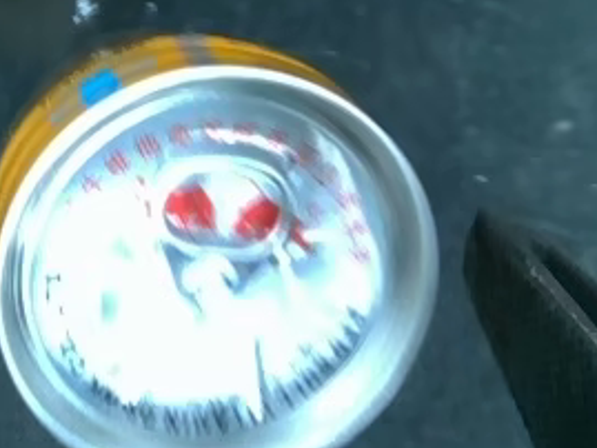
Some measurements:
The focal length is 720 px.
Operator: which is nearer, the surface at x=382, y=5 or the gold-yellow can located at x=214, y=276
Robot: the gold-yellow can located at x=214, y=276
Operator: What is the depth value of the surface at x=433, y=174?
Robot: 0.197 m
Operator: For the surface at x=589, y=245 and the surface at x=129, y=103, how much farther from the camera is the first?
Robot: 0.131 m
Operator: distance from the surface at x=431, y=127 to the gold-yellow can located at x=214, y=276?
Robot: 0.110 m
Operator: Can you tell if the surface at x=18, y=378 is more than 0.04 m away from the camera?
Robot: yep
